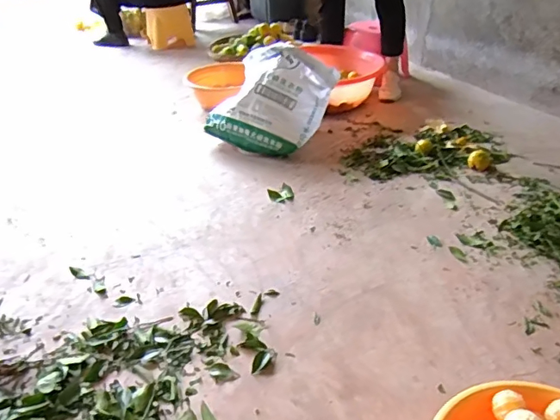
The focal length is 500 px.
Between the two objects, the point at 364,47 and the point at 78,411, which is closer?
the point at 78,411

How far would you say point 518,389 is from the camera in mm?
759

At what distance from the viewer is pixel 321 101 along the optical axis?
69.16 inches

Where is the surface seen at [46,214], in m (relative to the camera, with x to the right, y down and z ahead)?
(-0.663, 0.013, 1.425)

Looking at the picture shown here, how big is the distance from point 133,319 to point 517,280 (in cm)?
86.8

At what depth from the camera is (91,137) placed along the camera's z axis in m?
1.87

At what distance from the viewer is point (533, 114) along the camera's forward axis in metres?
1.91

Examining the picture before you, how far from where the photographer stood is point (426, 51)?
2365mm

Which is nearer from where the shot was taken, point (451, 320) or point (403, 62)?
point (451, 320)

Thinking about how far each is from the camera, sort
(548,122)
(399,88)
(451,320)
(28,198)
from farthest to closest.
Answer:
(399,88), (548,122), (28,198), (451,320)

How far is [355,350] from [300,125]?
913 millimetres

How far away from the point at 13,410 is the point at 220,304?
0.43m

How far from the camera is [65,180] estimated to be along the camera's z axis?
1604mm

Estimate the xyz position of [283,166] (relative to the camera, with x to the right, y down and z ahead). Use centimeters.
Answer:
(1.0, -14.5, 167.8)

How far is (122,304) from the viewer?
112.5 centimetres

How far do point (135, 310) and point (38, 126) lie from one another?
1189mm

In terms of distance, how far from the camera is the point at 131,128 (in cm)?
194.1

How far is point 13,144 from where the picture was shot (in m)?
1.84

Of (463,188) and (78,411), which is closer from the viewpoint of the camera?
(78,411)

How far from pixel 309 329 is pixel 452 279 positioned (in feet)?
1.23

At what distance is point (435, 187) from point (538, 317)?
0.54m

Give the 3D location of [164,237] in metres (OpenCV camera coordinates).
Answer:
(-0.306, 0.075, 1.339)

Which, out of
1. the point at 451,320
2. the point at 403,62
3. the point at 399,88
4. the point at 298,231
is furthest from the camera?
the point at 403,62
